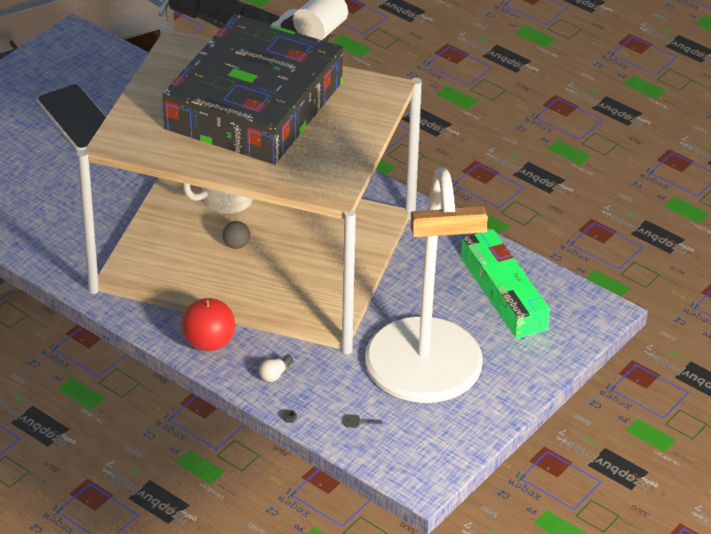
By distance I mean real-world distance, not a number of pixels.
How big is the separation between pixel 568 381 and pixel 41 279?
2.469 feet

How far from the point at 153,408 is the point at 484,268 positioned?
110.0 cm

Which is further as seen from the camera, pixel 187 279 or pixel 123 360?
pixel 123 360

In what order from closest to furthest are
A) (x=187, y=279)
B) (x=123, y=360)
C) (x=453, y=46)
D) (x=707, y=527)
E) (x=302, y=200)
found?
(x=302, y=200)
(x=187, y=279)
(x=707, y=527)
(x=123, y=360)
(x=453, y=46)

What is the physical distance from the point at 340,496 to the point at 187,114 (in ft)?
3.662

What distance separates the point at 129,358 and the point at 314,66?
4.121 ft

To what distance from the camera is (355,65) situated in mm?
4855

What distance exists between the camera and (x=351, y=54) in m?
4.883

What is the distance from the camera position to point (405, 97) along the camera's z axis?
3107 mm

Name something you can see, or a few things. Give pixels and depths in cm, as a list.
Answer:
- key (357, 421): 298.2 cm
- phone (73, 114): 345.0 cm

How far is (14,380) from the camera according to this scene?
4125 millimetres

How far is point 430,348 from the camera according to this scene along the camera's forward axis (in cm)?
306.7

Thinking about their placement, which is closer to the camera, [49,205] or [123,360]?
[49,205]

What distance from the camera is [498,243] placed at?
319.6cm

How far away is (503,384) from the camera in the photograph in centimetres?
304.3

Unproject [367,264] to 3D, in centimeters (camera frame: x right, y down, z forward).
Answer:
(1.7, -0.3, 319.9)

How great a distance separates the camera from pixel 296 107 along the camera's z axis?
299.8 centimetres

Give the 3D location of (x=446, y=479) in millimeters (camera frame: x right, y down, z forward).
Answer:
(117, 272, 2913)
